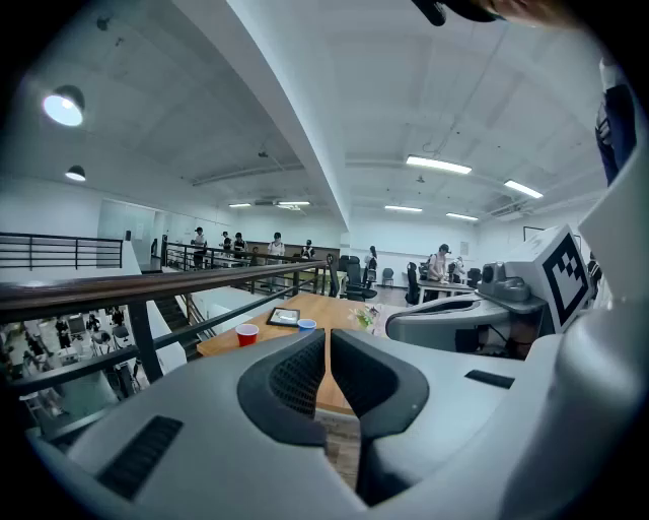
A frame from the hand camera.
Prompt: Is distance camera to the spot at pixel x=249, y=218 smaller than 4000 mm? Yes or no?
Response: No

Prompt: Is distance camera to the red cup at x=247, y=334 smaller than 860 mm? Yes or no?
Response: Yes

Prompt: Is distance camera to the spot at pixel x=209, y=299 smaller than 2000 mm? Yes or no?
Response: No

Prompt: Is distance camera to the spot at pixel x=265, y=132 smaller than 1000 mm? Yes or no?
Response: No

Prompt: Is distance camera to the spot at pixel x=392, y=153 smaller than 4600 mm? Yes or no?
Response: Yes

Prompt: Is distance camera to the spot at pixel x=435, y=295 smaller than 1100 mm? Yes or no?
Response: No

